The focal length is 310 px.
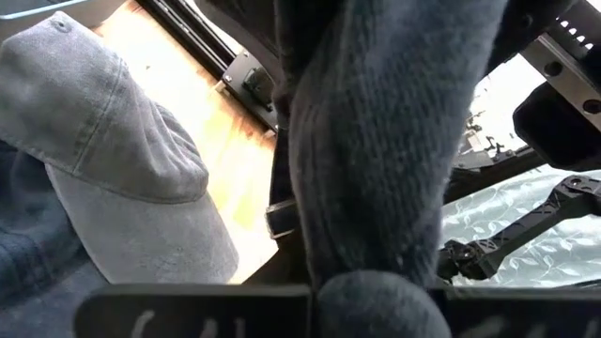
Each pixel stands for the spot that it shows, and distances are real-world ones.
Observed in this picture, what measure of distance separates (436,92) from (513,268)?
2473 millimetres

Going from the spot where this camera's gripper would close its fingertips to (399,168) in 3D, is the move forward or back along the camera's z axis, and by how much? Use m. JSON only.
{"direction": "back", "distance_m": 0.049}

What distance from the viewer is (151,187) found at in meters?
0.213

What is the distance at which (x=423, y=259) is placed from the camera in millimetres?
63

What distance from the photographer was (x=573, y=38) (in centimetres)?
11.6

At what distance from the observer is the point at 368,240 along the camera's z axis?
0.204 ft

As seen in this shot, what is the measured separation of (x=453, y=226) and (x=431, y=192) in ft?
8.856

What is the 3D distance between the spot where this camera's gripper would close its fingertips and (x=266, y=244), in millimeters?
294

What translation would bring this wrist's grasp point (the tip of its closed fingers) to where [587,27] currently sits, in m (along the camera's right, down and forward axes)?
(0.097, -0.073, 0.004)

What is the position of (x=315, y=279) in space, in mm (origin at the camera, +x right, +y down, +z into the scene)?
(3, 21, 60)

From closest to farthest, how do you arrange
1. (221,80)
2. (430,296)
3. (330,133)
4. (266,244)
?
1. (430,296)
2. (330,133)
3. (266,244)
4. (221,80)

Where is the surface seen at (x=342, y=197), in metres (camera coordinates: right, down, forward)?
(0.008, 0.005, 0.063)

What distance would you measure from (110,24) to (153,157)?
24.4cm

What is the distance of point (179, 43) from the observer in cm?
43.7

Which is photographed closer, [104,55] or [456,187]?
[104,55]

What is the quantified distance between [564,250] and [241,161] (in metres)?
2.242

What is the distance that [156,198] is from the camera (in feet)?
0.716

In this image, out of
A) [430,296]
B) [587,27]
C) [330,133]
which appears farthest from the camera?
[587,27]

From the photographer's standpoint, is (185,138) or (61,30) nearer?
(61,30)

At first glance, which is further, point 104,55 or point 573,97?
point 104,55

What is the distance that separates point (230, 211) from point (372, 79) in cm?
32.9

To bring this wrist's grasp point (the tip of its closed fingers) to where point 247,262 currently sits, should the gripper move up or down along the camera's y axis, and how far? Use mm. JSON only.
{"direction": "down", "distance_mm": 86}

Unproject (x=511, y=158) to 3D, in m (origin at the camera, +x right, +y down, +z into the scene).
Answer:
(0.354, -0.023, 0.512)

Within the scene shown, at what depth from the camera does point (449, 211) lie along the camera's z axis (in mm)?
2554

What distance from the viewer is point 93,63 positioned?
178 millimetres

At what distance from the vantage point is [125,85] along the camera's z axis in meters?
0.194
